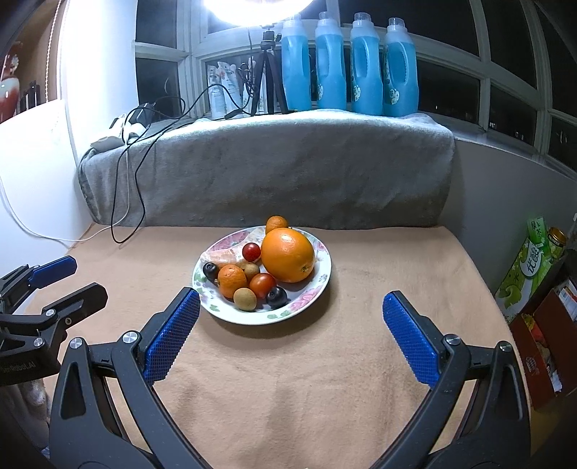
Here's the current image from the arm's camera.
Depth reading at the spot at pixel x=198, y=215? Roughly is fine. Tell me briefly.

40cm, roughly.

Give me the depth of the spot at pixel x=237, y=293. Roughly is fine. Tell me briefly.

That's 24cm.

distance from camera to the grey blanket-covered ledge at x=267, y=173? Roughly is fine. Tell me briefly.

34cm from the camera.

What is the distance between the grey blanket-covered ledge at x=267, y=173 and the floral plate at x=317, y=285, measured point to point? Roughly is fine. Tell me briefly.

Roughly 19cm.

What depth does the camera see the spot at pixel x=457, y=175 at? Roughly is fine. Tell me briefly.

Somewhere near 30cm.

Say the depth of the tripod at x=271, y=76. Roughly is fine. Tell me briefly.

Approximately 39cm.

